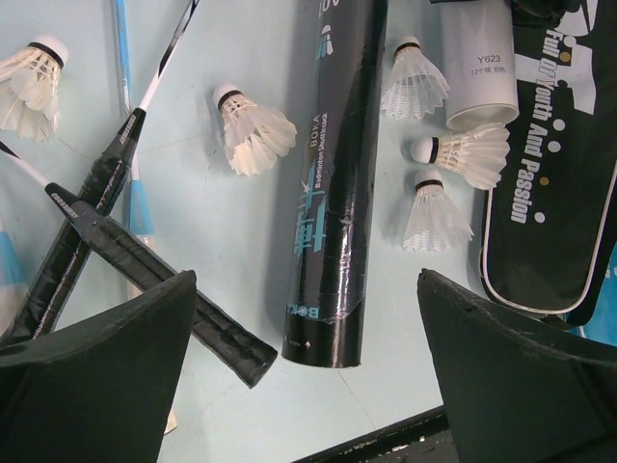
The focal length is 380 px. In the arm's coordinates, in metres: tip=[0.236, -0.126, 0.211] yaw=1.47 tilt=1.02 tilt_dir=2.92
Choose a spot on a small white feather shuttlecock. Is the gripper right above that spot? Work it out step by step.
Small white feather shuttlecock: pixel (31, 72)
Going straight down, the gripper lands at: (268, 281)
Offset right in the picture: about -0.186 m
Offset up in the picture: about 0.161 m
Picture right, in the arm's axes = (cos(yaw), sin(yaw)) = (cos(1.47), sin(1.47)) = (0.101, 0.995)
Picture up, in the arm's axes = (-sin(yaw), cos(yaw)) = (-0.995, 0.101)
Move = offset right * picture right + offset up * picture up = -0.186 * (0.101, 0.995) + 0.161 * (-0.995, 0.101) = (-0.179, -0.169) m
Goal = tip + move = (0.236, -0.126) + (-0.179, -0.169) = (0.057, -0.295) m
Distance to move = sqrt((-0.179)^2 + (-0.169)^2) = 0.246 m
Lined up (within 0.02 m)? 0.246 >= 0.02, so no
